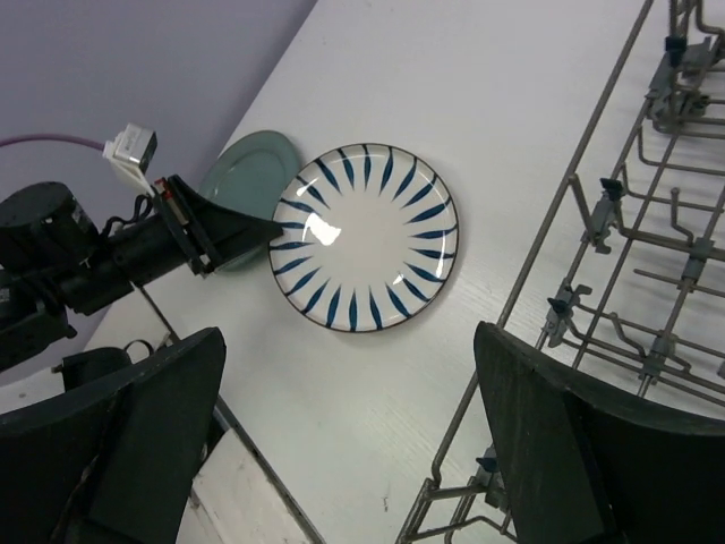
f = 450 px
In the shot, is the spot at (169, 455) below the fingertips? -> yes
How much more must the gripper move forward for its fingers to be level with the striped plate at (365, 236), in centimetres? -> 28.1 centimetres
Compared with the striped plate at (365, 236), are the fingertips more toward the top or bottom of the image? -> bottom
